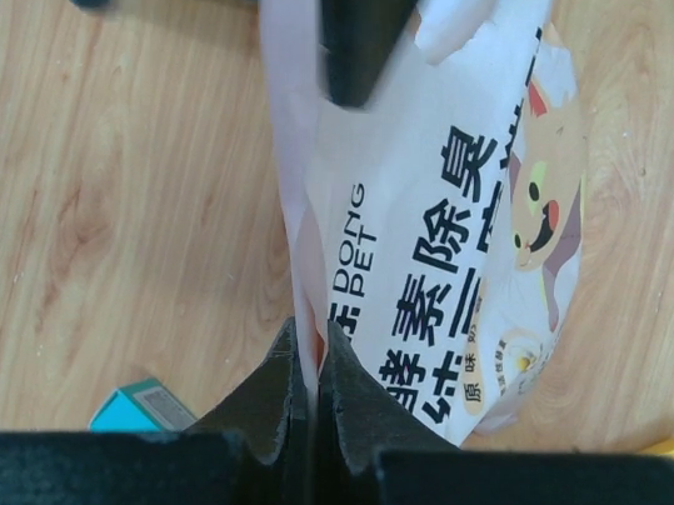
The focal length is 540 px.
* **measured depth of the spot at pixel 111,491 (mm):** 31
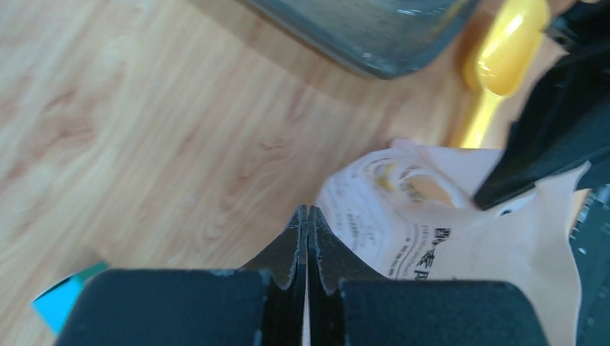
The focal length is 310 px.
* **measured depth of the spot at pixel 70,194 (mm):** 307
